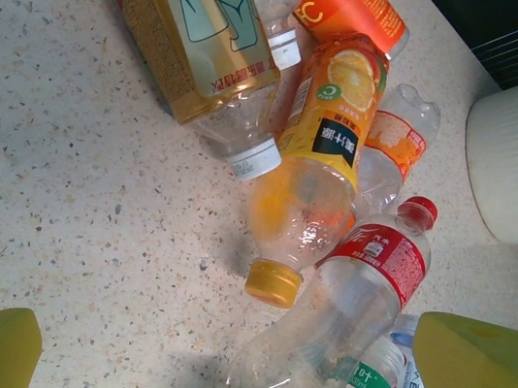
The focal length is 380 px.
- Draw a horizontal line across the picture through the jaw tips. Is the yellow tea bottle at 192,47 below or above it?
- above
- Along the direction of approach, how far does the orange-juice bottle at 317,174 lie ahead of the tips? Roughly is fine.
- 14 centimetres
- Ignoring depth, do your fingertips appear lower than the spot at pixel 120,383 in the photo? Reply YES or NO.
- NO
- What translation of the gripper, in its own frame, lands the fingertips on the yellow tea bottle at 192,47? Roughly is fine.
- 2 centimetres to the left, then 5 centimetres up, then 13 centimetres forward
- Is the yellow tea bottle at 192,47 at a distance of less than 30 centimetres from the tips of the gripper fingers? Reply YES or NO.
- YES
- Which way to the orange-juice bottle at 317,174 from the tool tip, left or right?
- right
